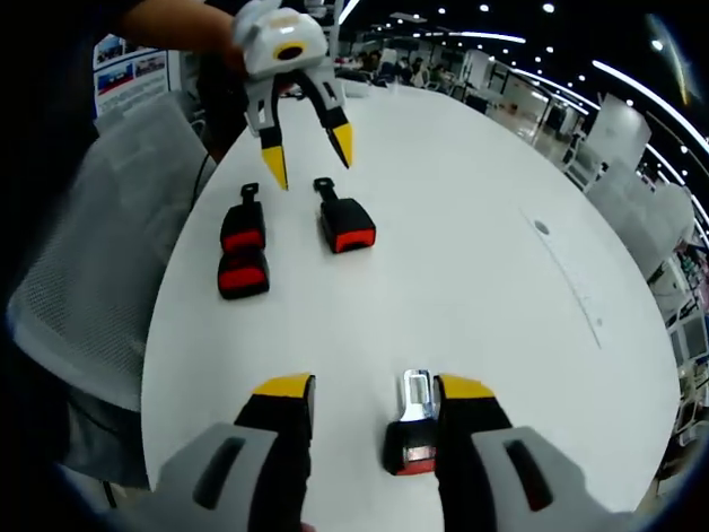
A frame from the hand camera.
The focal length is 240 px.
Guess how far pixel 197,432 is from the lens. (Unit: inches) Roughly is fine. Answer: 5 in
Which object has the greater depth, pixel 395,87 or pixel 524,419? Answer: pixel 395,87
What is the distance between the camera and pixel 523,160 in inches? Roughly is fine. Answer: 24 in
Checking: how far is pixel 323,266 from my camera right now in inches? Roughly is fine. Answer: 10 in
Tell me the distance from the viewpoint to pixel 428,470. (Unit: inches) Roughly is fine. Answer: 5 in
Calculate the distance from pixel 323,266 to pixel 523,160. (Unit: inches) Roughly is fine. Answer: 31 in
